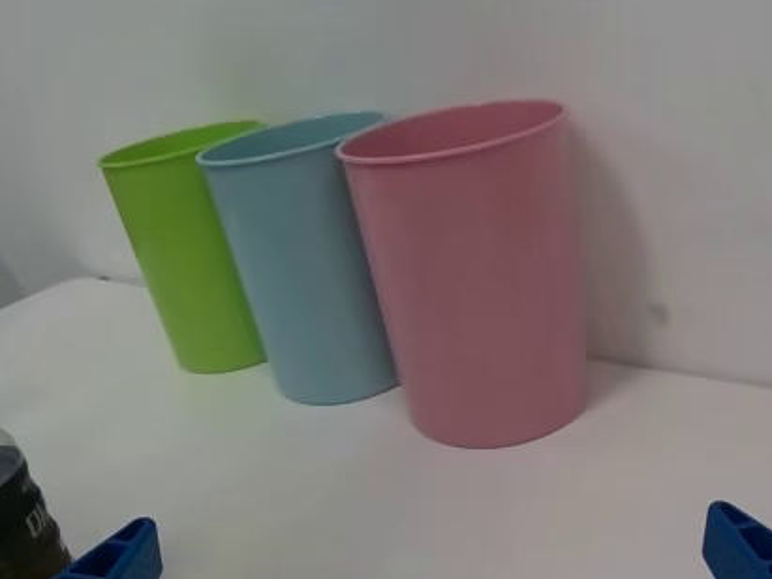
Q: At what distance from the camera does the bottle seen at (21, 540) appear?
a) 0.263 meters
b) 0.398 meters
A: b
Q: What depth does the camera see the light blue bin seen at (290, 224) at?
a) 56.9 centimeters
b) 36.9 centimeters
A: a
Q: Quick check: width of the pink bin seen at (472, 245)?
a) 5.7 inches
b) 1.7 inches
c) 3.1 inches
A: a
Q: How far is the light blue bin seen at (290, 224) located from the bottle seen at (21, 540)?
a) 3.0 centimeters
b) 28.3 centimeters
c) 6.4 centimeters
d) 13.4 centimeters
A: b
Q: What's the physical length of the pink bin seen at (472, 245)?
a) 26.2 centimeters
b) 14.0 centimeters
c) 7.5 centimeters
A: a
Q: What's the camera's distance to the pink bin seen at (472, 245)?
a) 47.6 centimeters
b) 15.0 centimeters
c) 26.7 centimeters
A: a
